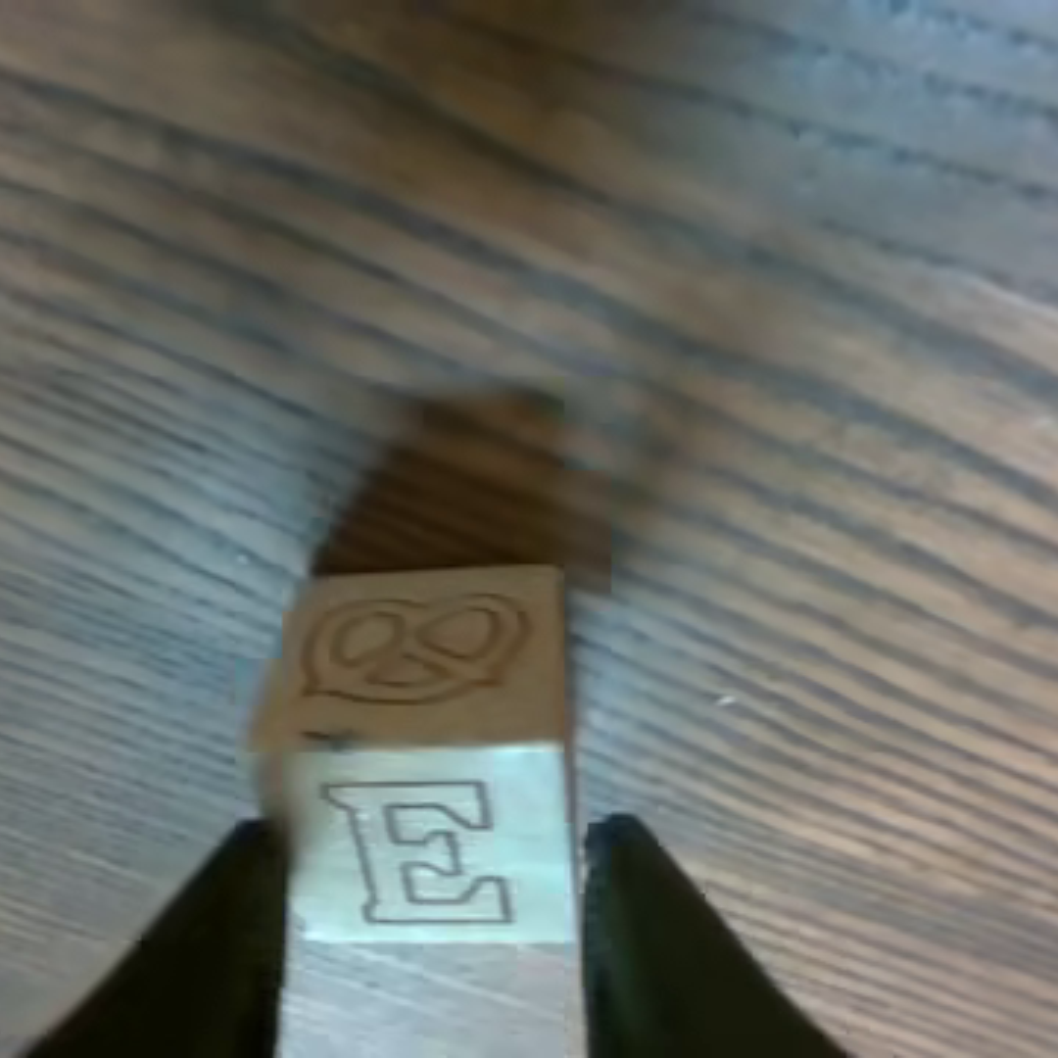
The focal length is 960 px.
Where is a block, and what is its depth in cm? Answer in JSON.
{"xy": [412, 724], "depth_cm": 8.9}
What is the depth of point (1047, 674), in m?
0.110
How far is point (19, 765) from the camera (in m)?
0.138
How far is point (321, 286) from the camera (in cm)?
9.6
